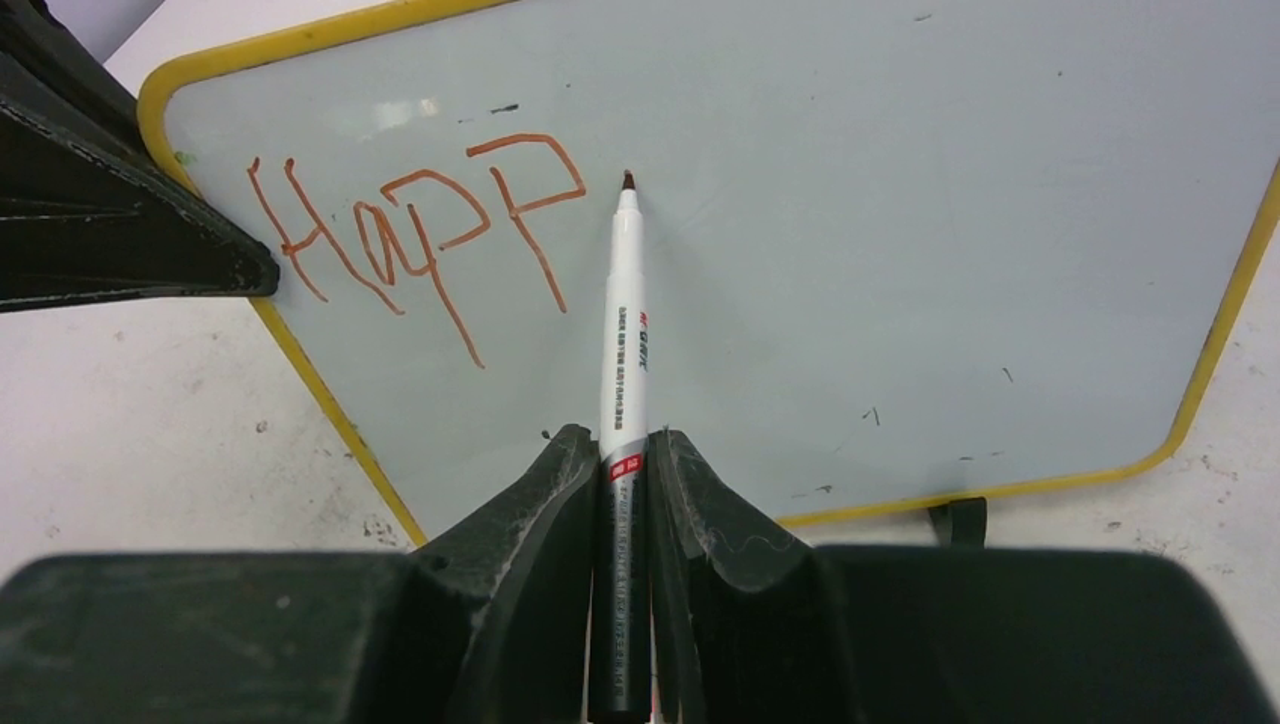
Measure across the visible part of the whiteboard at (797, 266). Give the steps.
Actual span ≈ 28.7 cm
Edges: (283, 266), (1255, 266)
Apparent span = 1255 − 283 = 972 px
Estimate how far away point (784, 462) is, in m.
0.244
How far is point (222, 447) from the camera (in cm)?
35.5
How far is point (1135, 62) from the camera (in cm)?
15.8
